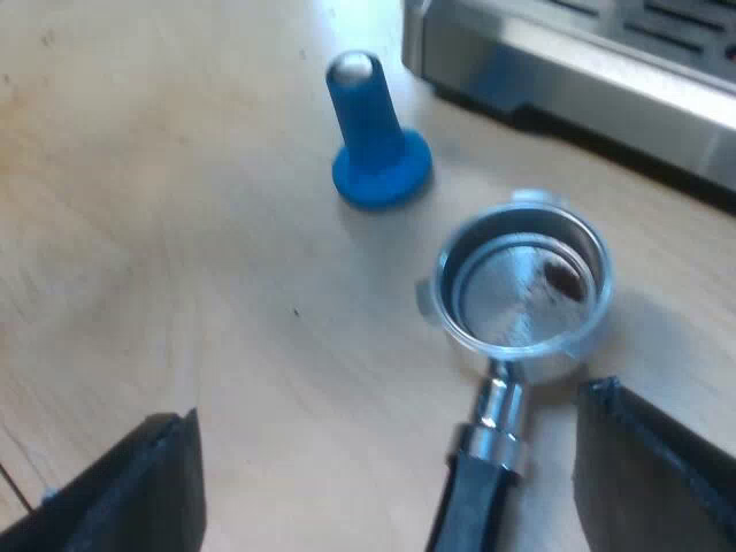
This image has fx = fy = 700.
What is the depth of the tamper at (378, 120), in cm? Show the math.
Physical span ≈ 7.0 cm
Edge pixels: (374, 55), (385, 208)
Span in pixels = √((385 − 374)² + (208 − 55)²) = 153 px
Depth = focal length × physical span / span in pixels = 700 × 7.0 / 153 = 32.0 cm
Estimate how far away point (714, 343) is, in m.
0.273
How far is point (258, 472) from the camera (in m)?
0.285
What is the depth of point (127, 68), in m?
0.466
